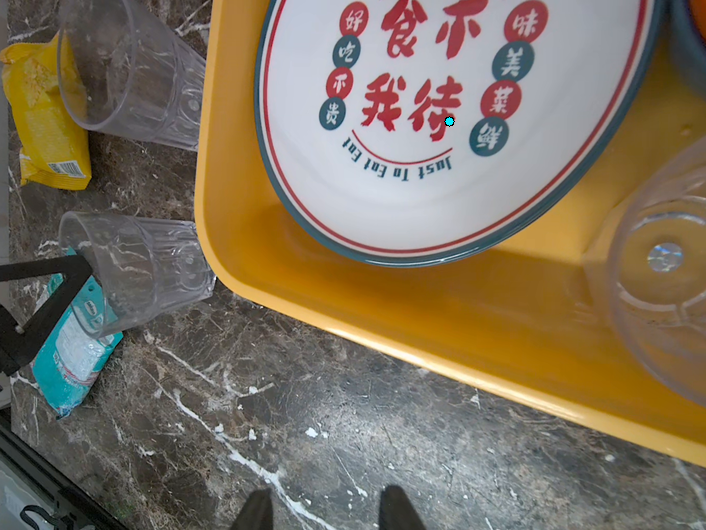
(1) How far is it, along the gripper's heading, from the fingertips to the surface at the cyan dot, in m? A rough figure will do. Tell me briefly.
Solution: The surface at the cyan dot: 0.15 meters.
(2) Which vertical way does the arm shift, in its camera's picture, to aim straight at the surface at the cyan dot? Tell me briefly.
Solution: Up from the camera's view.
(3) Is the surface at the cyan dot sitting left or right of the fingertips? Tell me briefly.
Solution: right
